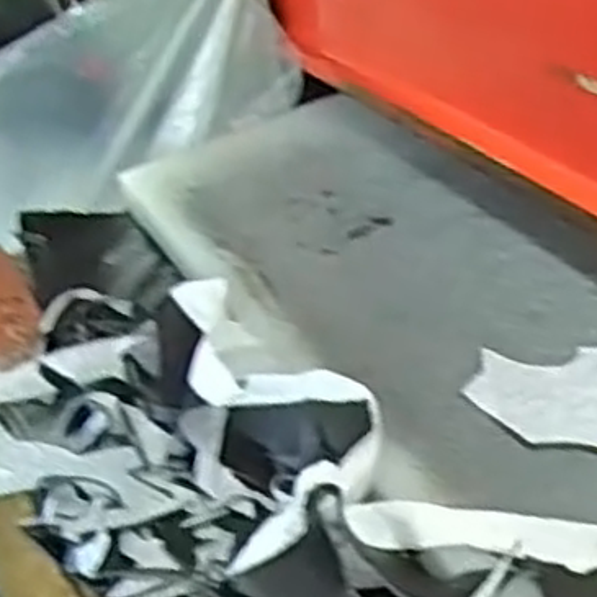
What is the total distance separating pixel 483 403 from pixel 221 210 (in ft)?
1.312

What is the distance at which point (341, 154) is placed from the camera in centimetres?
107.7

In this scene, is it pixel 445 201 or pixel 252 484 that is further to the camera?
pixel 445 201

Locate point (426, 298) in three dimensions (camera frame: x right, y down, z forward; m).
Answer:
(0.103, 0.000, 0.861)

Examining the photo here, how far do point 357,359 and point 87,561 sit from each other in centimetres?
25.0

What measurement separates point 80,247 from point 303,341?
321 mm

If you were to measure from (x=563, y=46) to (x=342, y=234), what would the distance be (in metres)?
0.268

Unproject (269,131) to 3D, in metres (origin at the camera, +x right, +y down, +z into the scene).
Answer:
(-0.032, -0.181, 1.153)

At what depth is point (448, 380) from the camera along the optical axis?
75.9 cm

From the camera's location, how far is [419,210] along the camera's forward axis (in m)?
0.974

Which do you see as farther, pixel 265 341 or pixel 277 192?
pixel 277 192

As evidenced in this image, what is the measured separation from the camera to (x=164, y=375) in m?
0.812

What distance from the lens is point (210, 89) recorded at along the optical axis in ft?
3.866

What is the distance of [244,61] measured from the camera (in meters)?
1.176

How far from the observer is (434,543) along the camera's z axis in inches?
25.44

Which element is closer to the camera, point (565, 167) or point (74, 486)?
point (74, 486)

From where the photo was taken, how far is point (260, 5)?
115.3 centimetres

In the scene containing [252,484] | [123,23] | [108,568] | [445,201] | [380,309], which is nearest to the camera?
[108,568]

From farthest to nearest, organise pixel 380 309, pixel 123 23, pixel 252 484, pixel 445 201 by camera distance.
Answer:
pixel 123 23, pixel 445 201, pixel 380 309, pixel 252 484

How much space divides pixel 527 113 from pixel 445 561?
37.9 centimetres

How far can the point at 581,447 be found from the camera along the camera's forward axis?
0.684 metres

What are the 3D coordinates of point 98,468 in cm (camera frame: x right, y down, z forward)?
(-13.9, 11.9, 76.0)

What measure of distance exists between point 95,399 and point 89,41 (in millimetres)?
564
